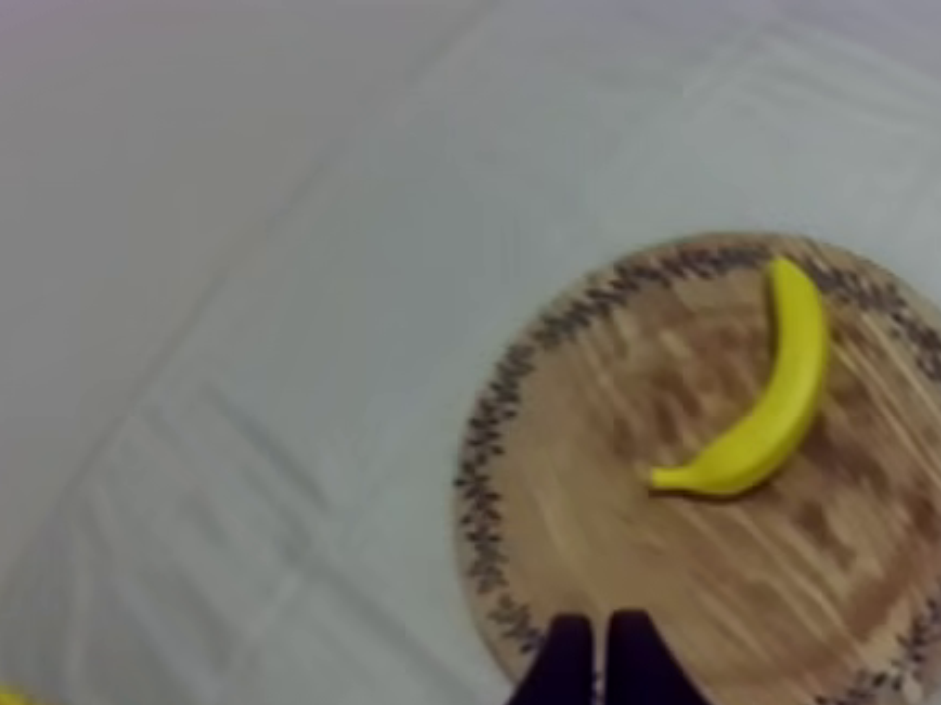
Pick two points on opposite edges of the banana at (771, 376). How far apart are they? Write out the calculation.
Real span ≈ 13.5 cm
Endpoints: (705, 493), (818, 296)
Span in pixels = √((818 - 705)² + (493 - 296)²) = 227 px
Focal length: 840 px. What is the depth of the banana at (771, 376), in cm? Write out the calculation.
Distance from the camera = focal length × real span / span in pixels = 840 × 13.5 / 227 = 50.0 cm
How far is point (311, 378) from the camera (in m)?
0.569
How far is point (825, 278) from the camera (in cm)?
50.1
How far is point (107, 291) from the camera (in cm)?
48.2
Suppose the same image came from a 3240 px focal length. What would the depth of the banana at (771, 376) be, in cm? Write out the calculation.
Distance from the camera = focal length × real span / span in pixels = 3240 × 13.5 / 227 = 192.7 cm
